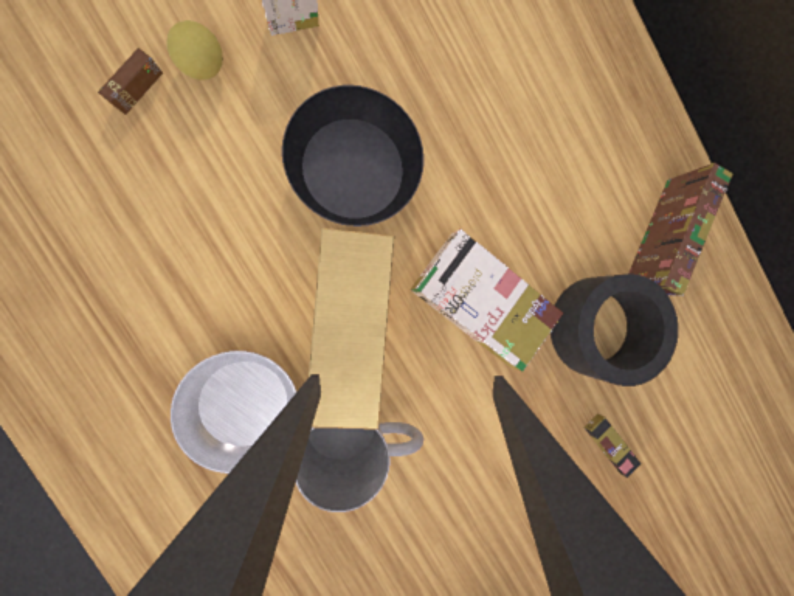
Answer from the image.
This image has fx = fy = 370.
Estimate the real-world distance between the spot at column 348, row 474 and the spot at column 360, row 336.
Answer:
approximately 18cm
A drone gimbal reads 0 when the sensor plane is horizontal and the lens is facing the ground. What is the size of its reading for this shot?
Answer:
approximately 9 degrees
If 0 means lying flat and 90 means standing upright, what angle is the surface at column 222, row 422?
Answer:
approximately 0 degrees
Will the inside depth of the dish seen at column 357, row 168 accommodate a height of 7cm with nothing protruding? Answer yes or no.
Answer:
no
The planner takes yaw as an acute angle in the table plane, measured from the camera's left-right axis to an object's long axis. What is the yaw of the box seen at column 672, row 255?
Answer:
approximately 65 degrees
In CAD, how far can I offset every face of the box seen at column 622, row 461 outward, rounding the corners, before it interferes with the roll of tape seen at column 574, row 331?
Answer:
approximately 4cm
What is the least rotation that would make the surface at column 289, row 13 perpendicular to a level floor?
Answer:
approximately 0 degrees
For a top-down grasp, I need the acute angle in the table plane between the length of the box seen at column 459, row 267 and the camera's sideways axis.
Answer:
approximately 37 degrees
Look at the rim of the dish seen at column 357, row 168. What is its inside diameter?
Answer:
approximately 12cm
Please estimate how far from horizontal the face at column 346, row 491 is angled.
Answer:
approximately 89 degrees
